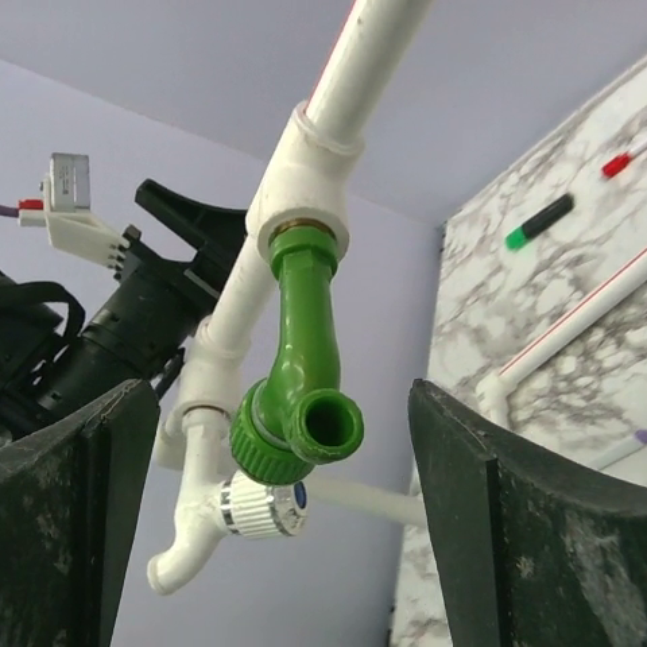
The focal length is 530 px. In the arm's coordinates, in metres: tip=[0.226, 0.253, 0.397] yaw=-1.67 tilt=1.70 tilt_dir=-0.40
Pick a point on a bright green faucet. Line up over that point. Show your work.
Bright green faucet: pixel (298, 423)
Going straight down, the gripper lands at: (311, 406)
Offset right in the picture ≈ 0.001 m
Offset up in the picture ≈ -0.010 m
Picture right, in the arm's axes = (cos(yaw), sin(yaw)) = (cos(-1.67), sin(-1.67)) = (-0.099, -0.995)
Picture up, in the arm's axes = (-sin(yaw), cos(yaw)) = (0.995, -0.099)
Move = offset right * picture right + offset up * picture up = 0.001 * (-0.099, -0.995) + (-0.010) * (0.995, -0.099) = (-0.010, 0.000) m
Target = tip + move = (0.226, 0.253) + (-0.010, 0.000) = (0.216, 0.253) m
Distance to move = sqrt((-0.010)^2 + 0.000^2) = 0.010 m
Already lined up (within 0.02 m)? 0.010 < 0.02, so yes
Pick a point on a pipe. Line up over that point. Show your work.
Pipe: pixel (198, 525)
Going straight down, the gripper lands at: (311, 406)
Offset right in the picture ≈ -0.136 m
Offset up in the picture ≈ 0.058 m (as if seen from straight overhead; perspective puts the point's pixel below the landing spot)
Picture right, in the arm's axes = (cos(yaw), sin(yaw)) = (cos(-1.67), sin(-1.67)) = (-0.099, -0.995)
Picture up, in the arm's axes = (-sin(yaw), cos(yaw)) = (0.995, -0.099)
Move = offset right * picture right + offset up * picture up = -0.136 * (-0.099, -0.995) + 0.058 * (0.995, -0.099) = (0.071, 0.130) m
Target = tip + move = (0.226, 0.253) + (0.071, 0.130) = (0.297, 0.383) m
Distance to move = sqrt(0.071^2 + 0.130^2) = 0.148 m
Already lined up (within 0.02 m)? 0.148 >= 0.02, so no
